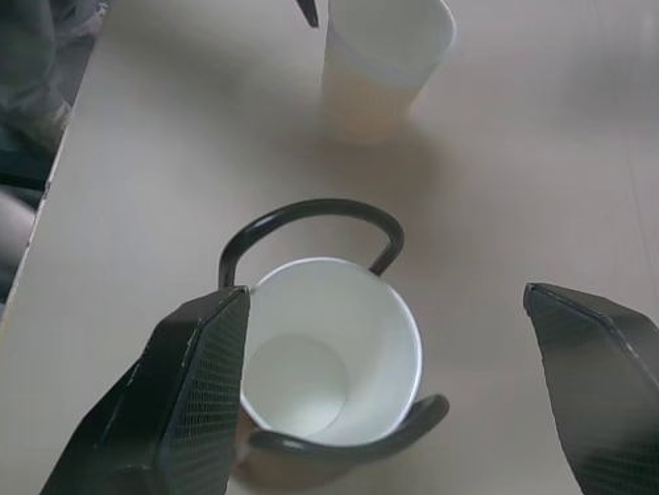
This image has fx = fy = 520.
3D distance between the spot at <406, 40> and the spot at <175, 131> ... 15.1 centimeters.
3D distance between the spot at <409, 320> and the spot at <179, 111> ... 21.1 centimeters.
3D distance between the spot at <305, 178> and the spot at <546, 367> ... 24.7 centimeters.
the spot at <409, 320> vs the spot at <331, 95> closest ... The spot at <409, 320>.
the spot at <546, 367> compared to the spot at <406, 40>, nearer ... The spot at <546, 367>.
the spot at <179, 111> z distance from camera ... 32.7 centimeters.
